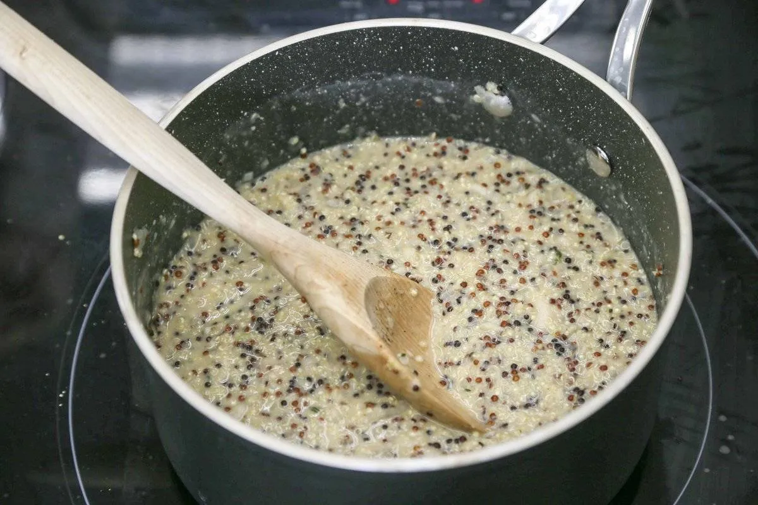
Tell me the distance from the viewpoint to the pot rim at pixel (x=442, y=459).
46.5 cm.
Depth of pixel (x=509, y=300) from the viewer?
59.0 cm.
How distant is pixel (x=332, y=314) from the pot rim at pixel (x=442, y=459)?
8.2 cm.
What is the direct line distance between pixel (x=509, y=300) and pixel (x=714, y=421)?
9.0 cm.
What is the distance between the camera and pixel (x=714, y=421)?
58.2 cm.
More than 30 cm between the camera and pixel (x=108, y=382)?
Yes.
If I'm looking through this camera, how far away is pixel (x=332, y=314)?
52.7 cm.
